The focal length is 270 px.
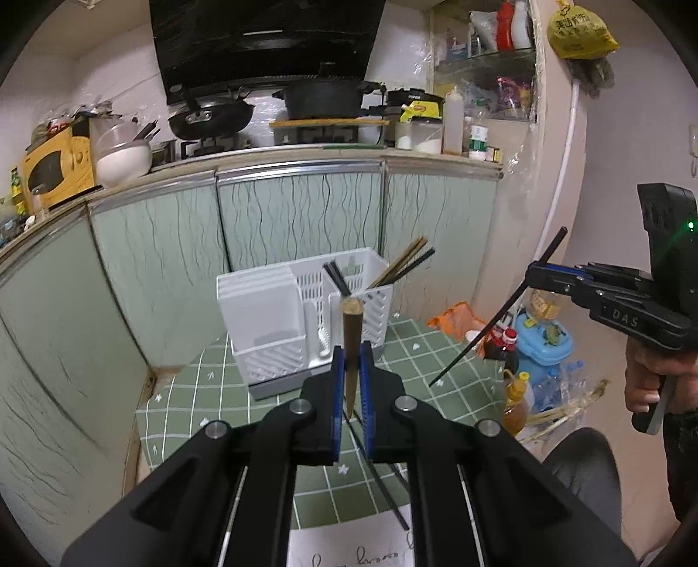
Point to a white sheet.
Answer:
[349, 547]

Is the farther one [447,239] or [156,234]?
[447,239]

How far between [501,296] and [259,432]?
0.992 meters

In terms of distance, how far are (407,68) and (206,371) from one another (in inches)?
57.07

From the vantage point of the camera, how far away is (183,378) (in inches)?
15.44

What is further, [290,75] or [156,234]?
[290,75]

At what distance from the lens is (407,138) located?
2.488ft

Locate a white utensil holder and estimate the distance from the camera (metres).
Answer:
(305, 322), 0.355 metres

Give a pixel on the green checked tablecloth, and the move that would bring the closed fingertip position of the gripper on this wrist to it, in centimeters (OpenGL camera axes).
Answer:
(201, 392), offset (-24.6, -13.8, -24.6)

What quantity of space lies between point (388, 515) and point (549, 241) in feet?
3.012

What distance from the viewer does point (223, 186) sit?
598mm

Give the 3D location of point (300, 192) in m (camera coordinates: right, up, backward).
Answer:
(-0.126, 0.253, -0.663)

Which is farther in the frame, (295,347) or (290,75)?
(290,75)

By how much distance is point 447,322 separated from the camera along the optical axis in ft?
2.653

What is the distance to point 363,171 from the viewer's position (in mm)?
669

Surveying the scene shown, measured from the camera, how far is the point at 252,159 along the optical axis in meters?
0.589

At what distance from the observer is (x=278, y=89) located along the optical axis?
3.013ft

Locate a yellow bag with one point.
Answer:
(580,29)

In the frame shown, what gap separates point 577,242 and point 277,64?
4.770ft

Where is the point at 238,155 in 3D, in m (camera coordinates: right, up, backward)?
(-0.291, 0.354, -0.603)

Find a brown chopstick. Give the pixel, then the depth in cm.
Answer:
[350,344], 10.8 cm

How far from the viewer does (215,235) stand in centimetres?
65.6
